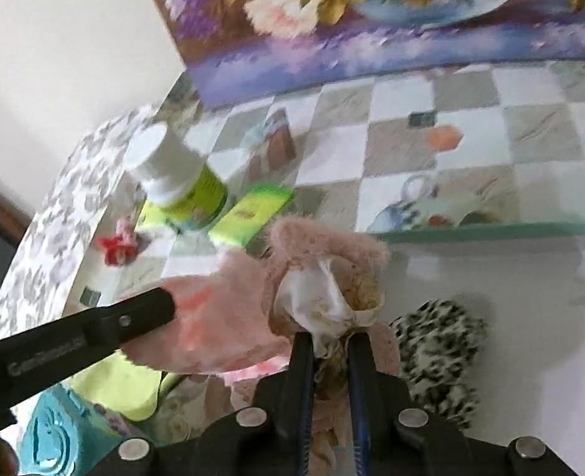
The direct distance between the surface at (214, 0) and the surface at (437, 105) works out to twenty-seven centimetres.
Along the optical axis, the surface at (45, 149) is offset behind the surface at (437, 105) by fifty-two centimetres.
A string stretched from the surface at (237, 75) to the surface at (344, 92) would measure fourteen centimetres.
